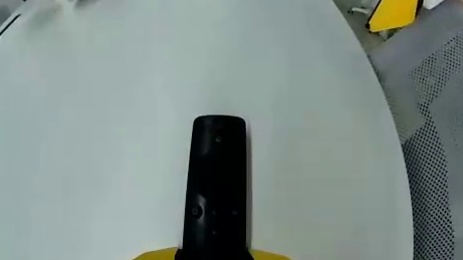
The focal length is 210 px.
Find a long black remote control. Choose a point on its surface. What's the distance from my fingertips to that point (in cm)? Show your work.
Where the fingertips would meet: at (214, 227), depth ≈ 12.4 cm
Long black remote control: at (214, 242), depth ≈ 10.3 cm
Ahead = object depth − fingertip depth = 10.3 − 12.4 = -2.1 cm
Right of the fingertips ≈ 0.0 cm
Down from the fingertips ≈ 0.0 cm
Total distance = √(ahead² + right² + down²) = √((-2.1)² + 0.0² + 0.0²) = 2.1 cm
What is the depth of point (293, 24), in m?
0.220
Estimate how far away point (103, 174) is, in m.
0.147
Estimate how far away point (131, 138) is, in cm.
15.9
